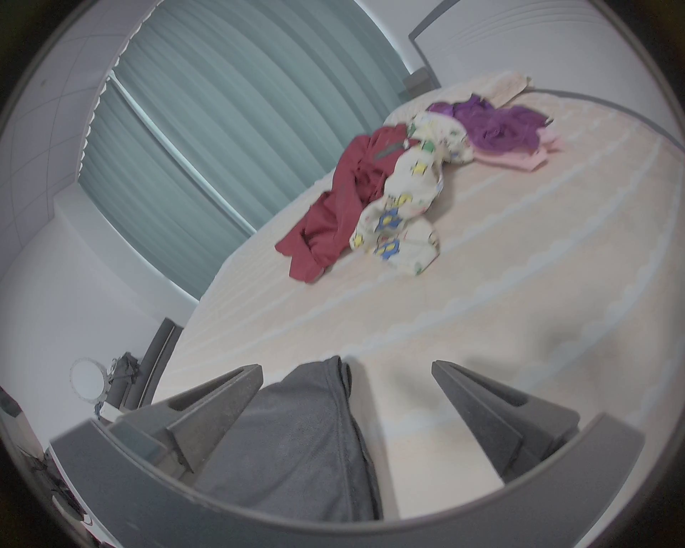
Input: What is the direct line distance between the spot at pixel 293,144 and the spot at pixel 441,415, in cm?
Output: 157.0 cm
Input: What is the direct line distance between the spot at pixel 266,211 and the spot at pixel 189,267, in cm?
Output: 131.4 cm
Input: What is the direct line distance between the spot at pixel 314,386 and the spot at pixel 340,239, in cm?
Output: 20.3 cm
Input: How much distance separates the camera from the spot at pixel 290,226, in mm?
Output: 686 mm
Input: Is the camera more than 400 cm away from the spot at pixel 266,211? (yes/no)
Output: no
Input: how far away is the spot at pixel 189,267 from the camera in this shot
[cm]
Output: 185.4 cm
